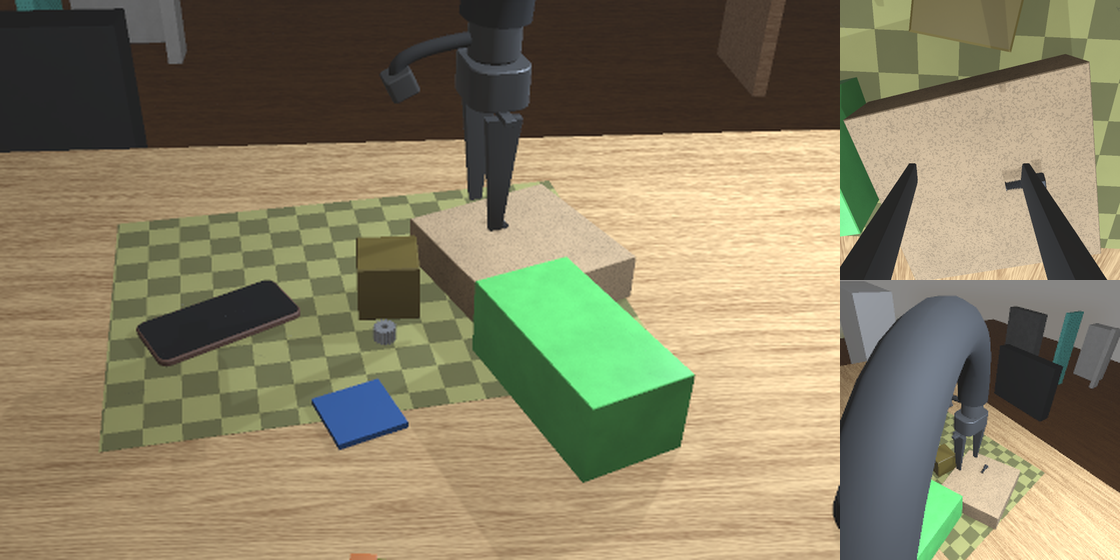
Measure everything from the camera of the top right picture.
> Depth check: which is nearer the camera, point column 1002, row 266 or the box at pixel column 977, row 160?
box at pixel column 977, row 160
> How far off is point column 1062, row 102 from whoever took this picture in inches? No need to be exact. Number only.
7
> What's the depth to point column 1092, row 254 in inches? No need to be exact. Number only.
10
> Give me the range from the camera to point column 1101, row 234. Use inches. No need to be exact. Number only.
12
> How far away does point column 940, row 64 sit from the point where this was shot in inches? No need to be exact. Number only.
9
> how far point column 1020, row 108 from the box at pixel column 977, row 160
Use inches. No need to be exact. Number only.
2
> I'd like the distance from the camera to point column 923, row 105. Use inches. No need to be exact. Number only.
7
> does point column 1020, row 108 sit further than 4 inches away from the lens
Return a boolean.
True
